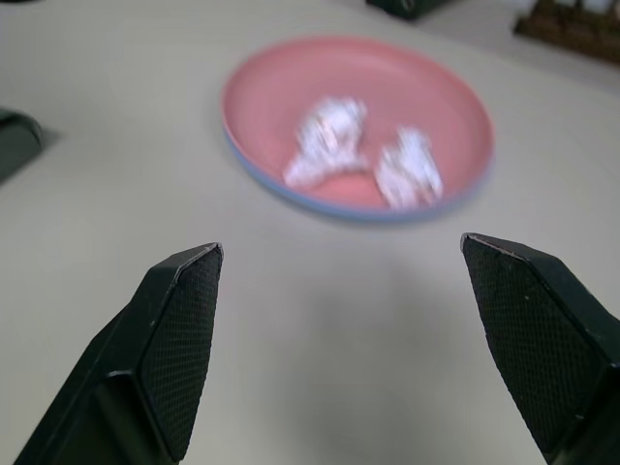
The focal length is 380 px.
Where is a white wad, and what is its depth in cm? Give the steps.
Location: (408, 176)
Endpoints: (376, 177), (433, 160)
Apparent size = √((433 − 376)² + (177 − 160)²) = 59 px
Real size ≈ 4.1 cm
Depth = focal length × real size / apparent size = 380 × 4.1 / 59 = 26.4 cm
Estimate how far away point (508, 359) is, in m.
0.079
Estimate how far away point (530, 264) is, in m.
0.073
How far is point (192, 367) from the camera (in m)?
0.076
